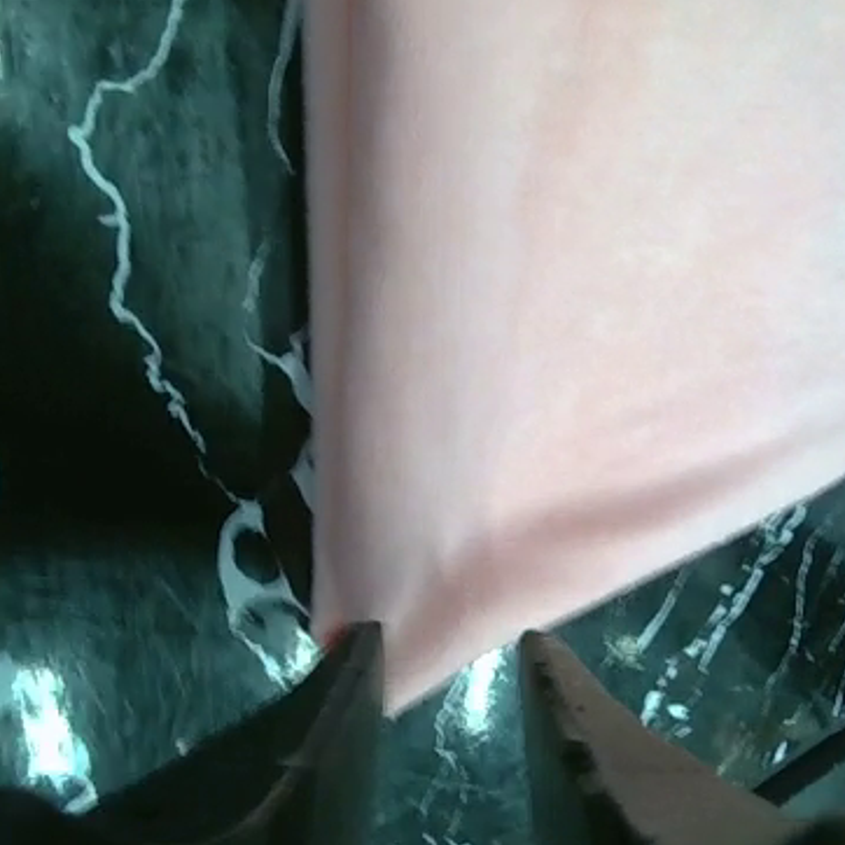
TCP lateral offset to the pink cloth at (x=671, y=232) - 4 cm to the right
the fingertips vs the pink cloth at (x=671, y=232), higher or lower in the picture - lower
